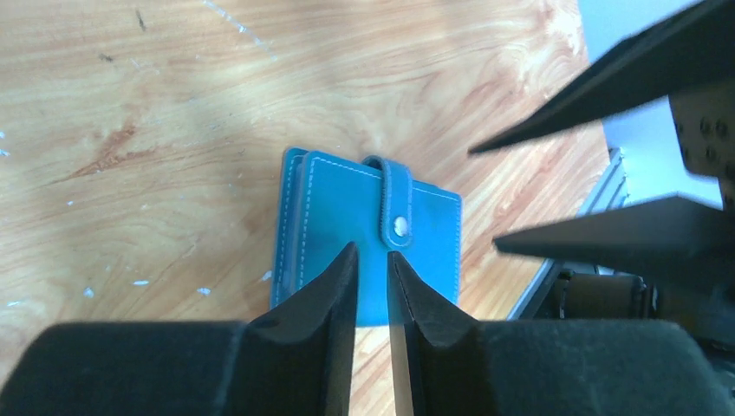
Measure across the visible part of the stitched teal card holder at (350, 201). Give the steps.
Real size: about 8.0 cm
Edges: (361, 325), (377, 157)
Size in the image = sqrt((377 - 361)^2 + (325 - 157)^2) = 169 px
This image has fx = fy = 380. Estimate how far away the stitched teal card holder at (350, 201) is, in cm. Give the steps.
Distance = focal length * real size / size in the image = 380 * 8.0 / 169 = 18.0 cm
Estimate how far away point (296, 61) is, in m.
0.17
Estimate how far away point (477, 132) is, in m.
0.27
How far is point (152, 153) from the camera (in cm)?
12.8
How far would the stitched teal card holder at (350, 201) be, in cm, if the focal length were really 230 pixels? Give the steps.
Distance = focal length * real size / size in the image = 230 * 8.0 / 169 = 10.9 cm
